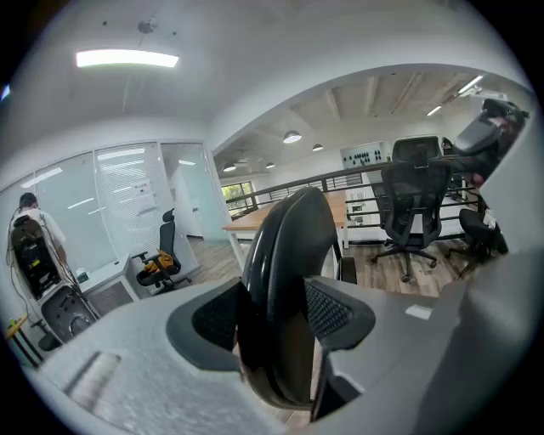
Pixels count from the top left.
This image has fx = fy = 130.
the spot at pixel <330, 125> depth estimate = 5.54 m
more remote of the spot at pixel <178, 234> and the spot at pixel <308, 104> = the spot at pixel <308, 104>
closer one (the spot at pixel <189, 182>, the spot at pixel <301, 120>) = the spot at pixel <189, 182>
